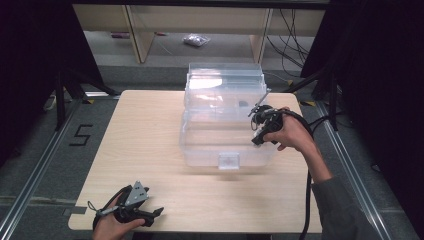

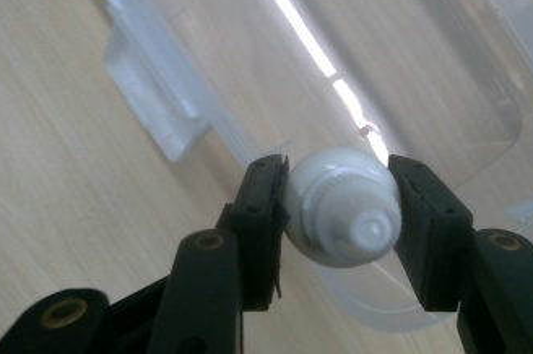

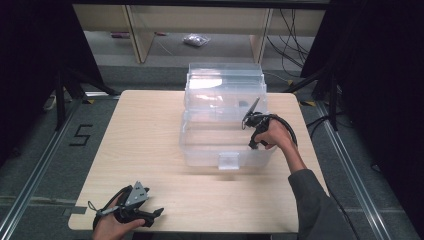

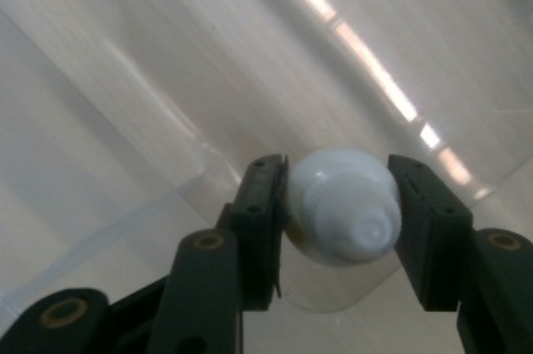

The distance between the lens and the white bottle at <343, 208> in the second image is 77mm.
